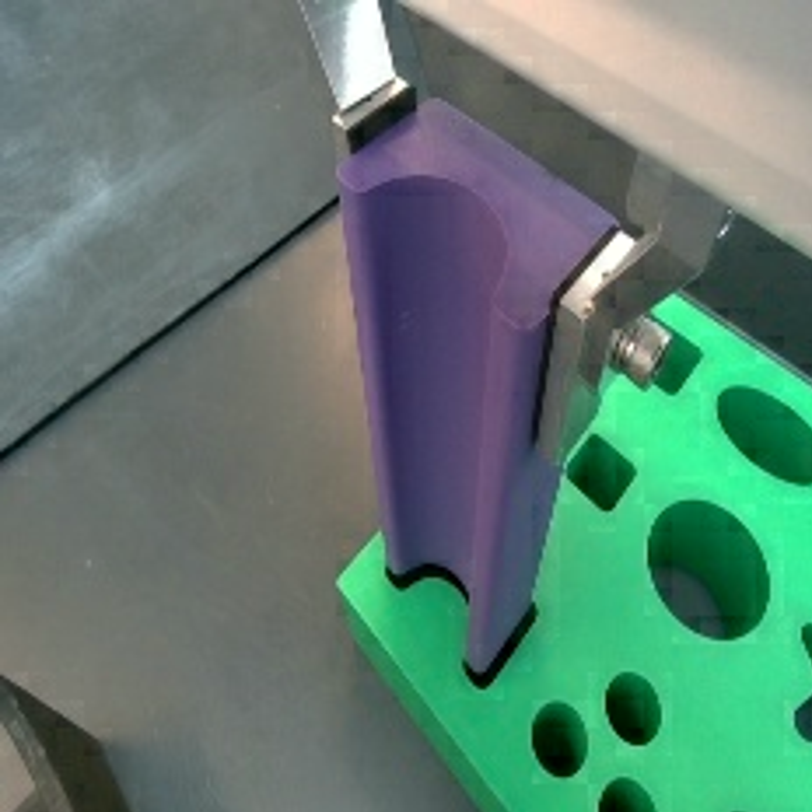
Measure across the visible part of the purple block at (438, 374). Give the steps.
Physical span: about 14.2 cm
Edge pixels: (395, 573), (490, 135)
Apparent span = sqrt((490 - 395)^2 + (573 - 135)^2) = 448 px
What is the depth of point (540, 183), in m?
0.122
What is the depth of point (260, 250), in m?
0.419
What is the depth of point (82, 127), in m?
0.369
